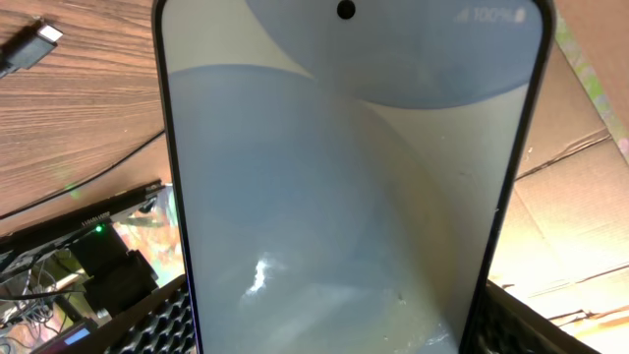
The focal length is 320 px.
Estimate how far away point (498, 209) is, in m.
0.07
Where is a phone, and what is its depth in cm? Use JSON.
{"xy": [348, 103], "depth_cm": 6.1}
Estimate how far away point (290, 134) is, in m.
0.06
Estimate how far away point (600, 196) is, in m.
0.73
